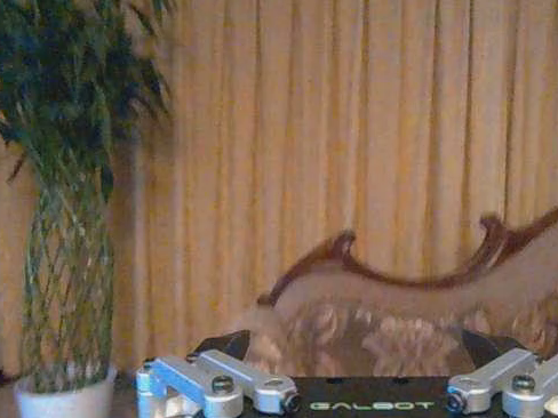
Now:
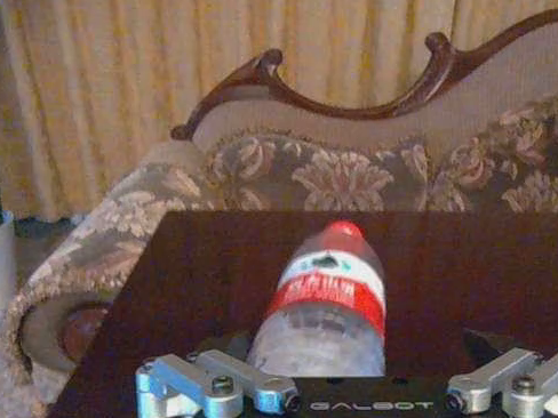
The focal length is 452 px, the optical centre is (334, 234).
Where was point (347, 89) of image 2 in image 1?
[411, 263]
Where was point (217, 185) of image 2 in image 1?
[296, 350]
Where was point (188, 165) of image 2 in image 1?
[270, 330]
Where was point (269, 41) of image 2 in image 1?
[343, 223]
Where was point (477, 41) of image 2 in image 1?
[528, 220]
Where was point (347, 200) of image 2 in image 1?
[413, 365]
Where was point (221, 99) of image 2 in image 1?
[301, 272]
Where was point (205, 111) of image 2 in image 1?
[287, 281]
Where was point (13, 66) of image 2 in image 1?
[135, 245]
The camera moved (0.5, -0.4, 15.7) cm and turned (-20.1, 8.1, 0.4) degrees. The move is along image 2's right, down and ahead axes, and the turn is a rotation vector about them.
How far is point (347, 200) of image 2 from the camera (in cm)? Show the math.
In image 1: (413, 365)
Lens distortion: small
Corrected for the turn = (413, 365) rotated by (20.1, -8.1, -0.4) degrees = (346, 202)
Shift in y = 202 − 200 = 2 px, too small to triangulate
Depth ≈ 137.5 cm
